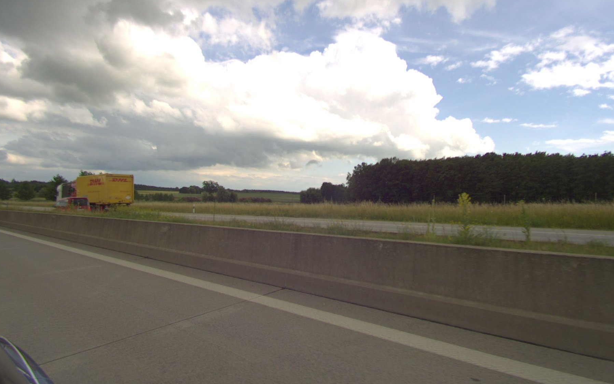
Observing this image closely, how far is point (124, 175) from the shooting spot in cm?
2942

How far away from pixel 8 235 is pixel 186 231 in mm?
12456

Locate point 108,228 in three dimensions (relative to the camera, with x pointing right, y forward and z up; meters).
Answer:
(-6.11, 10.21, -1.10)

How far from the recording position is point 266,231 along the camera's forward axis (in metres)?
6.13

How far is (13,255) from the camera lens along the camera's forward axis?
29.7ft

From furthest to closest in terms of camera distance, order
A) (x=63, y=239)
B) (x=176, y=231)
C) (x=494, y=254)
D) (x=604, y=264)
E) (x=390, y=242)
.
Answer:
(x=63, y=239) > (x=176, y=231) > (x=390, y=242) > (x=494, y=254) > (x=604, y=264)

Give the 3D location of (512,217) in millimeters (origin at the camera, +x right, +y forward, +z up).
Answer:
(13684, 23115, -1659)

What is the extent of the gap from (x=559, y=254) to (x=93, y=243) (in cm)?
1180

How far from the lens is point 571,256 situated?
3451 millimetres

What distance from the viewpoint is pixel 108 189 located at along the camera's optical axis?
2977 cm

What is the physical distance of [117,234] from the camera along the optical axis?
9824 mm

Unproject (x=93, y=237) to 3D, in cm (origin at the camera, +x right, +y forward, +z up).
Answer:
(-696, 1082, -146)

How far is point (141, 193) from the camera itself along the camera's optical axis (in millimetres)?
30672

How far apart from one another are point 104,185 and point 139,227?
83.8ft

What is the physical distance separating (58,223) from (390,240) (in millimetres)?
13983

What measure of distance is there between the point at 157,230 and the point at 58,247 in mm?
4658

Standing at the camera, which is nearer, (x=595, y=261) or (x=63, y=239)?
(x=595, y=261)

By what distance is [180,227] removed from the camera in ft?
25.6

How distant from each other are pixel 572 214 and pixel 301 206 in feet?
72.9

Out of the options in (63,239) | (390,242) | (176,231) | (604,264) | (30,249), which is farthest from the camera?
(63,239)

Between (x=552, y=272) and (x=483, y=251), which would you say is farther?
(x=483, y=251)

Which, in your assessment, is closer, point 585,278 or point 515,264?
point 585,278

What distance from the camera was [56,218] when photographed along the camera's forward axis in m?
13.5
